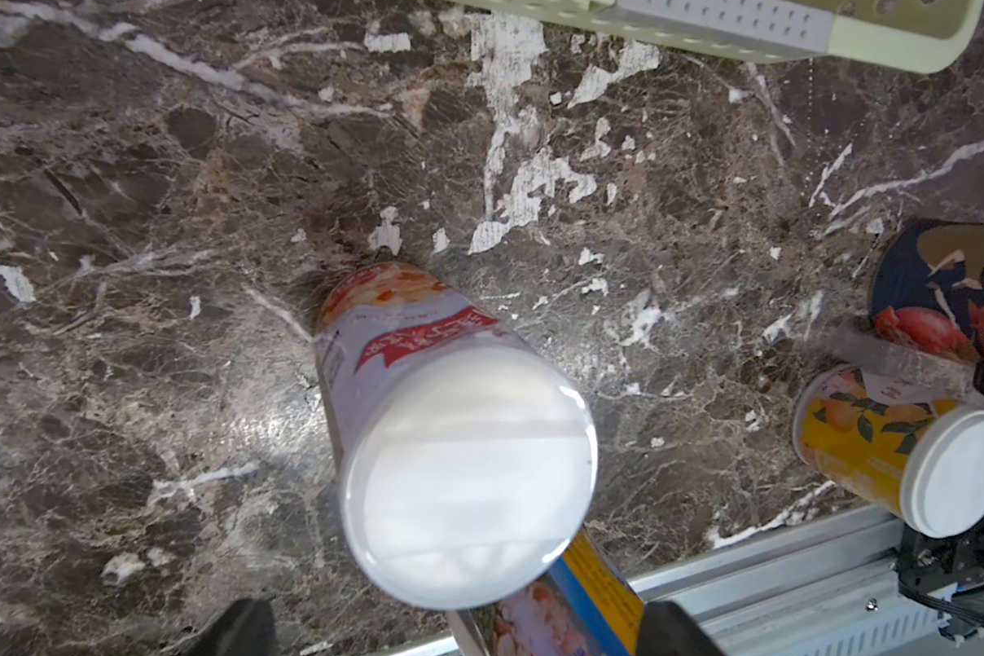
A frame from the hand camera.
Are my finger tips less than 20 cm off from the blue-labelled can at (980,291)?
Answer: no
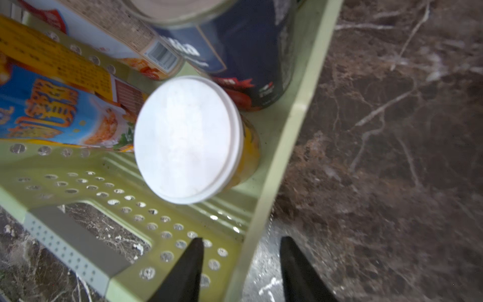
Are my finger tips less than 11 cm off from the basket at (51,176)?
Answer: no
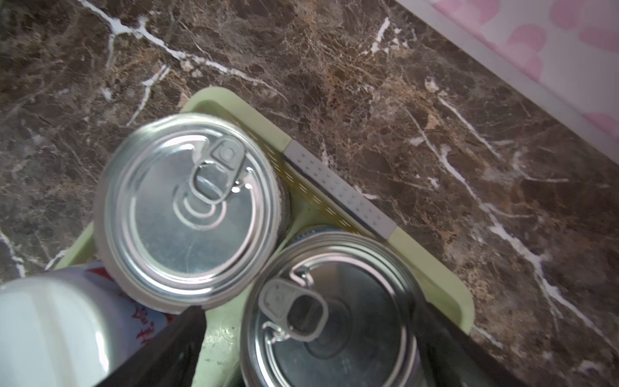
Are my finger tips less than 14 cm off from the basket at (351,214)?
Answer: yes
